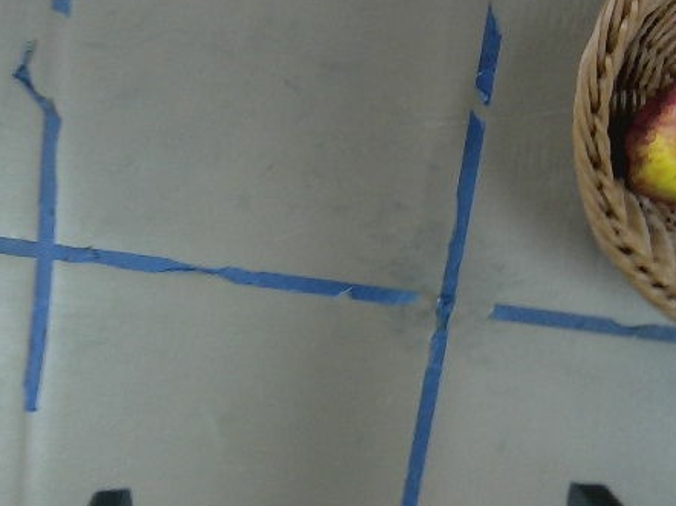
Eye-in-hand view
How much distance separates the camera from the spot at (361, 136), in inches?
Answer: Its depth is about 15.8 inches.
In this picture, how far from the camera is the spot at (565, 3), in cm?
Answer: It's 39.3 centimetres away.
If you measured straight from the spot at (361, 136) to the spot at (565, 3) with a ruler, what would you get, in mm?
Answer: I get 132 millimetres.
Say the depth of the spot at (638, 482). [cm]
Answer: Roughly 45.3 centimetres from the viewpoint.
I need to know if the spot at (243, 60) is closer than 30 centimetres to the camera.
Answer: No
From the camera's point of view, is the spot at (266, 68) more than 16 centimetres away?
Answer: Yes
